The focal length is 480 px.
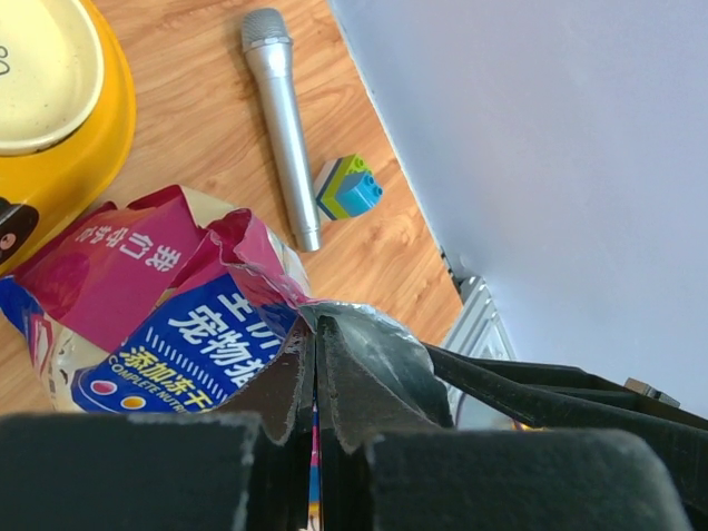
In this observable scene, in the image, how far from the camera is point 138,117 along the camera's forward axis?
1.268 ft

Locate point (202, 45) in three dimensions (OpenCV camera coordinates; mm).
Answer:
(-140, -203, 433)

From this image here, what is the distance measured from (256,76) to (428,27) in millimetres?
246

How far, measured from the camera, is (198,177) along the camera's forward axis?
1.397ft

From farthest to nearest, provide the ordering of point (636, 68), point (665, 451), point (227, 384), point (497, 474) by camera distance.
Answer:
point (636, 68) → point (227, 384) → point (665, 451) → point (497, 474)

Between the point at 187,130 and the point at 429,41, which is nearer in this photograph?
the point at 187,130

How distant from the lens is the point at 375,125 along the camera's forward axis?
0.611 metres

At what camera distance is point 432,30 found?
585 mm

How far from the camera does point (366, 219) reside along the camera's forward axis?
0.592m

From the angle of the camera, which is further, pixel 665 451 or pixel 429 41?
pixel 429 41

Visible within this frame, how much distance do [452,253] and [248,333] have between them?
0.620 meters

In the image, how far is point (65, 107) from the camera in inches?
12.28

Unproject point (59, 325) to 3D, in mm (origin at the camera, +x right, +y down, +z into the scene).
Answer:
(-149, 30, 231)

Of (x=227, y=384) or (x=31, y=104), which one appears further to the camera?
(x=31, y=104)

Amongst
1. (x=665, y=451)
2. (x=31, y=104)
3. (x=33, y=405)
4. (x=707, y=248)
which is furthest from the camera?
(x=707, y=248)

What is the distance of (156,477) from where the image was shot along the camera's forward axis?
30 millimetres

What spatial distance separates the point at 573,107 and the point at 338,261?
318 millimetres

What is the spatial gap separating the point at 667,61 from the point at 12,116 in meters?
0.571

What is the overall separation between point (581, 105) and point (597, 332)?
1.166 feet

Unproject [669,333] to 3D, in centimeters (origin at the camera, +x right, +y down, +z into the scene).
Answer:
(42.9, 9.3, 68.2)

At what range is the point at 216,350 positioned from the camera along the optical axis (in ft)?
0.700

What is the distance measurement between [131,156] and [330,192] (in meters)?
0.194

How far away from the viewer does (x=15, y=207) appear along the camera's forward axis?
0.932 feet
